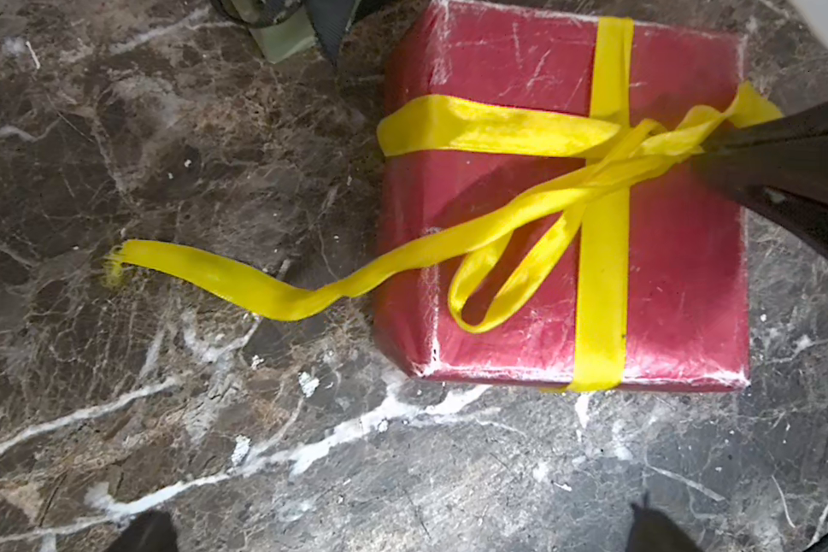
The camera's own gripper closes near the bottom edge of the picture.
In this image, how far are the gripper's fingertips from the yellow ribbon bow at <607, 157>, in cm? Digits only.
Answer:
15.3
